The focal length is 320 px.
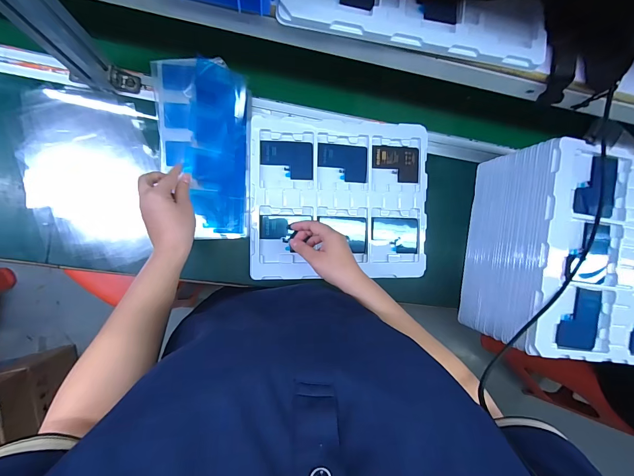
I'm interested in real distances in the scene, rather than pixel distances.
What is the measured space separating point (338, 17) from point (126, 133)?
39.3cm

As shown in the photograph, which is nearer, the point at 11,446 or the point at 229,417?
the point at 229,417

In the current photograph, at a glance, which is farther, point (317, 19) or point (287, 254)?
point (287, 254)

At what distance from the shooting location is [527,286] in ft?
1.589

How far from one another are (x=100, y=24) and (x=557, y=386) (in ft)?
5.683

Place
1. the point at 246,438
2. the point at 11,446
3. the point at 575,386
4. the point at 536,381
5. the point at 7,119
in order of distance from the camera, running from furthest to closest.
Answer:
1. the point at 536,381
2. the point at 575,386
3. the point at 7,119
4. the point at 11,446
5. the point at 246,438

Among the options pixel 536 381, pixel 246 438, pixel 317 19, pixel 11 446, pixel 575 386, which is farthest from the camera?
pixel 536 381

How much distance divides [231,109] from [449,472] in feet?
1.760

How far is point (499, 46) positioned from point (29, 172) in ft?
2.317

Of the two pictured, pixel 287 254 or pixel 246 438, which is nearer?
pixel 246 438

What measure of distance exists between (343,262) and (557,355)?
341 millimetres

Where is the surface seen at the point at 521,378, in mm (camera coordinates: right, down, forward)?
(865, 593, 1345)

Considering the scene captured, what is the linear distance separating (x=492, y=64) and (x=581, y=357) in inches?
17.08

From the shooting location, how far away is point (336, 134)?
56.7 cm

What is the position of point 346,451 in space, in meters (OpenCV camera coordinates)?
(0.017, 0.122, 0.183)

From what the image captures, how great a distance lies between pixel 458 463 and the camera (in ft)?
0.626

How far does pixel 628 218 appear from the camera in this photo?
1.572 ft

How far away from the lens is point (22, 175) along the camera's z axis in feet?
1.669

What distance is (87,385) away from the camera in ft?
1.050

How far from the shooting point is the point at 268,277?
0.547m

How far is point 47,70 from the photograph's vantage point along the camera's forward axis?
517mm

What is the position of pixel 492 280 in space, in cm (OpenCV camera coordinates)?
(30.7, 7.3, 55.6)

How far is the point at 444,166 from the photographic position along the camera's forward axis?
770 millimetres
